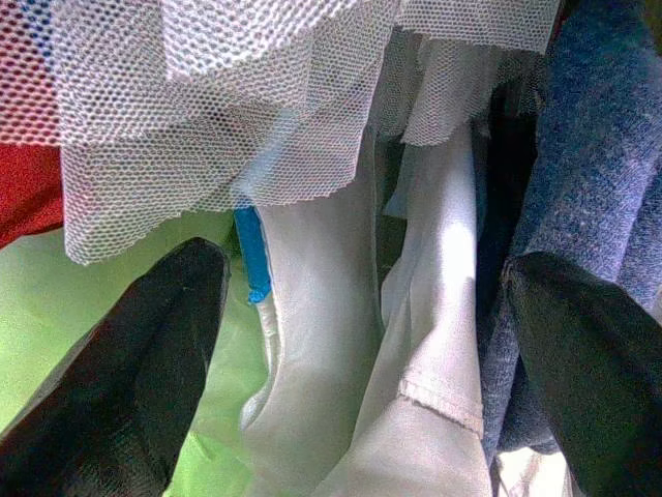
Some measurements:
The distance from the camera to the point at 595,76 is 110 mm.
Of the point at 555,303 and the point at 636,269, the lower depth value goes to the point at 555,303.
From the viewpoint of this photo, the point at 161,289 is 72 mm away.
